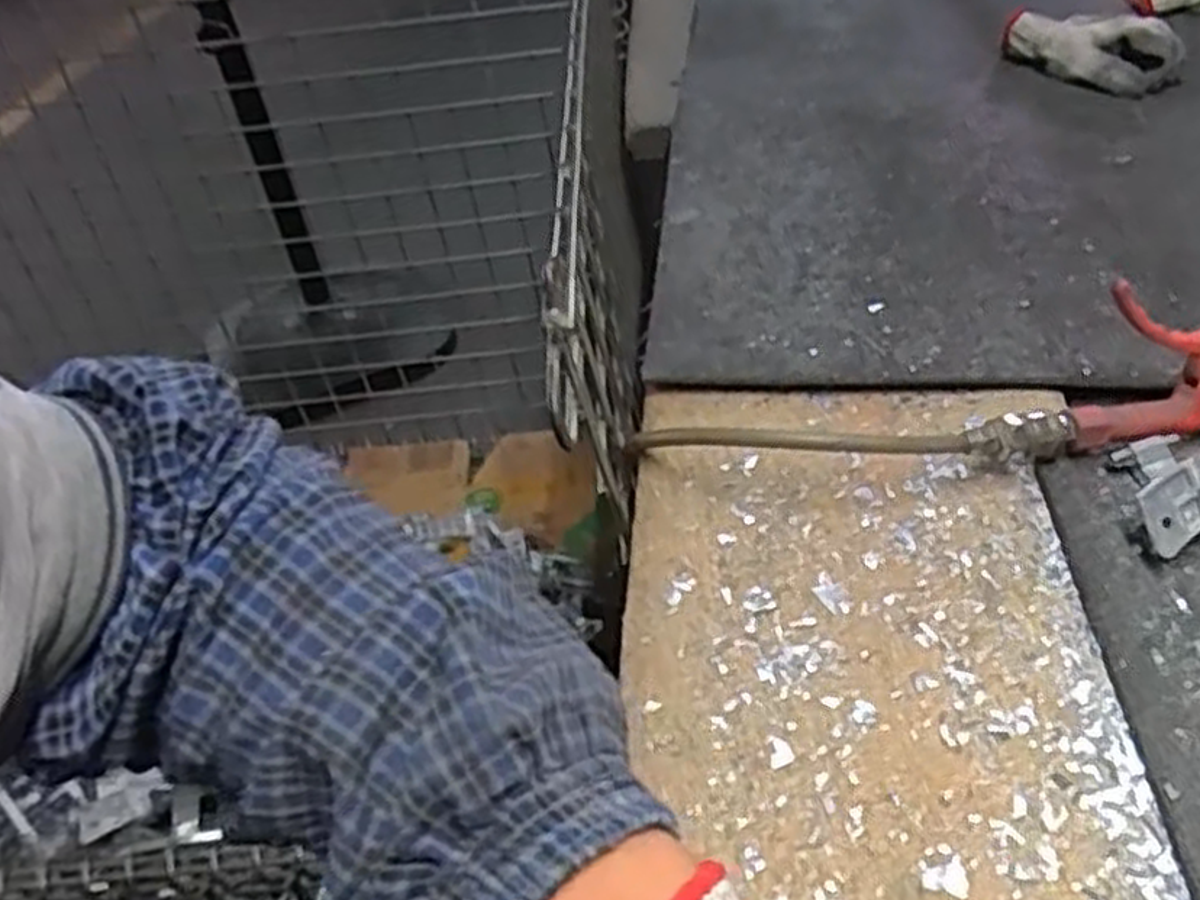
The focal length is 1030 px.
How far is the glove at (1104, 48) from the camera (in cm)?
93.0
